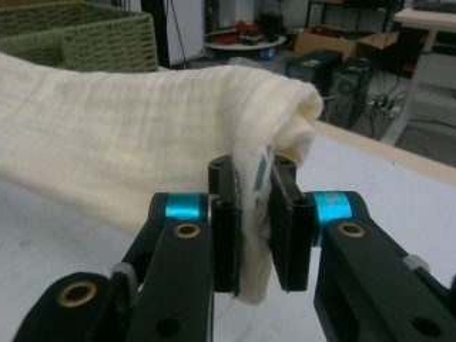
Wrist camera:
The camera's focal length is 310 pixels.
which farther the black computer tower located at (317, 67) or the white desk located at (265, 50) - The white desk.
